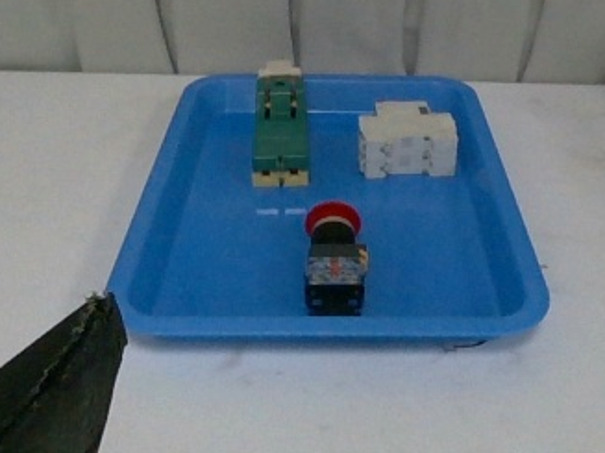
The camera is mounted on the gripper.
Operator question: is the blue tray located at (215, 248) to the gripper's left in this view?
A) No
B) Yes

B)

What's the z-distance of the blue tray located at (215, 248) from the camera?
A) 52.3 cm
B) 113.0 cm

A)

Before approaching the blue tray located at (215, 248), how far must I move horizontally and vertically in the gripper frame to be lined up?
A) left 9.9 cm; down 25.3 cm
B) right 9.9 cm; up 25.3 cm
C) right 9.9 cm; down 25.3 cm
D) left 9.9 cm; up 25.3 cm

A)

